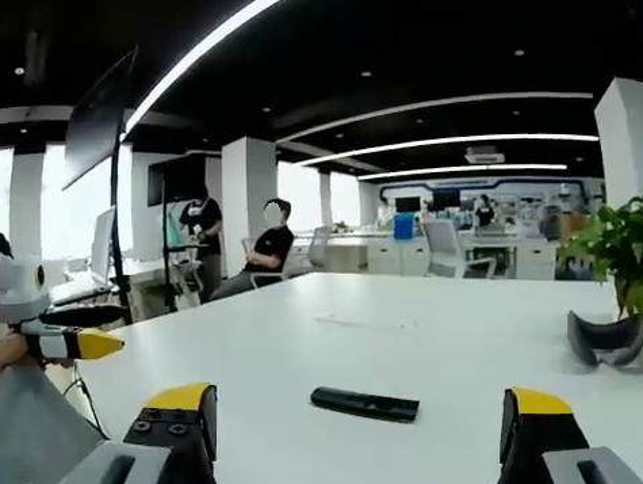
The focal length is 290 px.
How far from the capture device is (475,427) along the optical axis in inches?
9.73

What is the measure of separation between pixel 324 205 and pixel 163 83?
12.759ft

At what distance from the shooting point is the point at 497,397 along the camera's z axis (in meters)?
0.292

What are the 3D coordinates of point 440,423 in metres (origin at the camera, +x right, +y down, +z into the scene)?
(0.138, 0.219, 0.271)

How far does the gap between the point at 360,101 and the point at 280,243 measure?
2055 millimetres

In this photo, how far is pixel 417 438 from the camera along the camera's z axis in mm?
255

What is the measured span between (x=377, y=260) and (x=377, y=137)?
8.761 feet

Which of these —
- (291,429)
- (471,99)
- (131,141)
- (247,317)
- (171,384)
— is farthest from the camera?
(131,141)

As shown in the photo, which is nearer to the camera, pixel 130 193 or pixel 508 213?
pixel 130 193

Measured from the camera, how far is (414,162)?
5.049 m

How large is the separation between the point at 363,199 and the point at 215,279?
361.2 cm

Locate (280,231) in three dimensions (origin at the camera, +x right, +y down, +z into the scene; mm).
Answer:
(-346, -92, 2413)

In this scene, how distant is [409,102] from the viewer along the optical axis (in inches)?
122.93

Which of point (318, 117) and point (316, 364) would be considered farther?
point (318, 117)

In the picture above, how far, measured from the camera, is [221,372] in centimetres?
44.9

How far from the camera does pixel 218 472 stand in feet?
0.706

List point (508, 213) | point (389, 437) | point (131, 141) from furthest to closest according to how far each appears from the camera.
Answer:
point (508, 213) → point (131, 141) → point (389, 437)

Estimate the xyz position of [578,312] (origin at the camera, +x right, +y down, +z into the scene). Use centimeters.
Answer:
(64.6, 17.6, 48.8)

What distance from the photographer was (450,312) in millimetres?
663

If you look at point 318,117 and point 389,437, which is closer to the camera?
point 389,437

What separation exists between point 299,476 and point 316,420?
0.326ft

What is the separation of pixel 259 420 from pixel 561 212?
131.98 inches

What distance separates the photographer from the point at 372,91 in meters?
2.911
